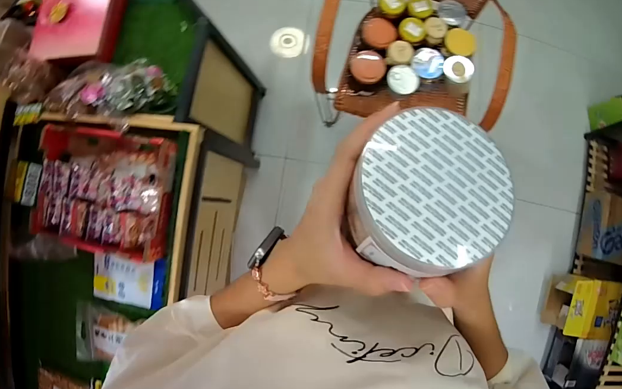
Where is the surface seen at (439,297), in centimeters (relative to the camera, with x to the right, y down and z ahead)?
(8.1, 6.3, 21.2)

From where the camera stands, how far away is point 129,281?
884 mm

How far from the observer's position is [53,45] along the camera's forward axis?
89.2cm

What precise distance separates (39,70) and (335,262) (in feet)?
3.792

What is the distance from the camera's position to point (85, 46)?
2.977ft

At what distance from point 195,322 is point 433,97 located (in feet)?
3.109

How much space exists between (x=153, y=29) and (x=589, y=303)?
1.871 metres

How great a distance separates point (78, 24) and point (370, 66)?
929mm

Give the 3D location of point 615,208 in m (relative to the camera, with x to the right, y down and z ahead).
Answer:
(1.312, 0.028, 1.153)

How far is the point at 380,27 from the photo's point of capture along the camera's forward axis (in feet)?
3.164

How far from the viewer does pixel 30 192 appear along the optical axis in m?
0.769

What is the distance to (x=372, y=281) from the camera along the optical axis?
0.715 ft

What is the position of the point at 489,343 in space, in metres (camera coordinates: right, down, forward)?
(0.180, 0.143, 0.309)

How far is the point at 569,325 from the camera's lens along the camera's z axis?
3.650ft

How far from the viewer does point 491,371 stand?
0.325 meters

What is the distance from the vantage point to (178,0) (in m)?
1.000
